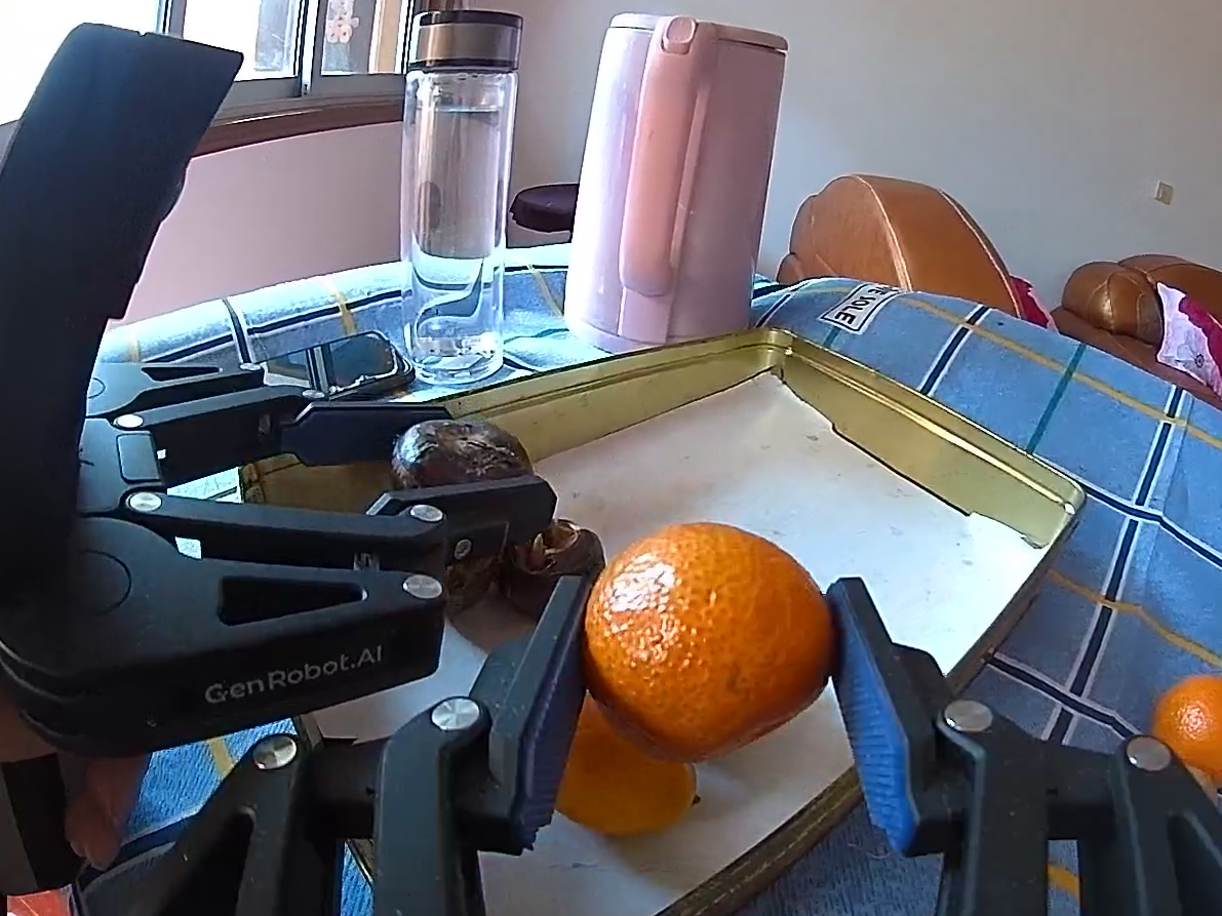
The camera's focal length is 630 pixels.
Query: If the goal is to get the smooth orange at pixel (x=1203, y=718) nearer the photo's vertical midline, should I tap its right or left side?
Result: right
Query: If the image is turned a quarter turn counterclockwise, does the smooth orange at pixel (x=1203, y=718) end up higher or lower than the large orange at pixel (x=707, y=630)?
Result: higher
